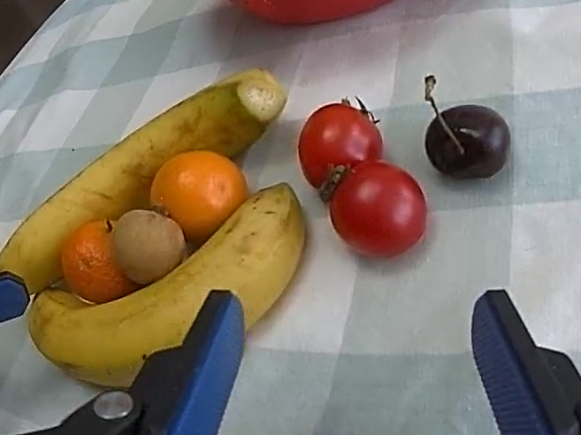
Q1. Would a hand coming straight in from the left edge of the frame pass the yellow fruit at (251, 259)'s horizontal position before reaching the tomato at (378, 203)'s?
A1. yes

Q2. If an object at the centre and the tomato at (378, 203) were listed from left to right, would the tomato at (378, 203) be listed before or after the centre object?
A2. after

